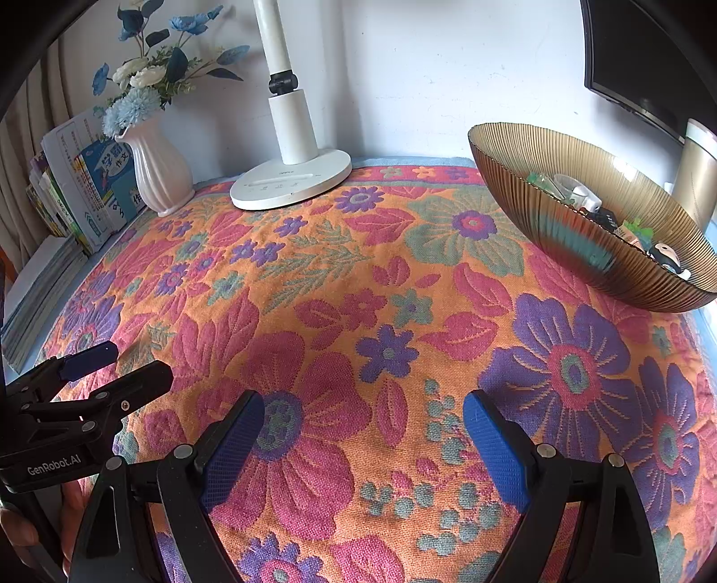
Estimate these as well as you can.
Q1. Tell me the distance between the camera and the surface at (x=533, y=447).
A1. About 68mm.

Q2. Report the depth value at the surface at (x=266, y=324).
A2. Looks like 159mm.

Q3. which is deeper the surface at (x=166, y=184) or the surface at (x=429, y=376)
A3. The more distant is the surface at (x=166, y=184).

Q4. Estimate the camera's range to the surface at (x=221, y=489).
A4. I'd say 63mm.

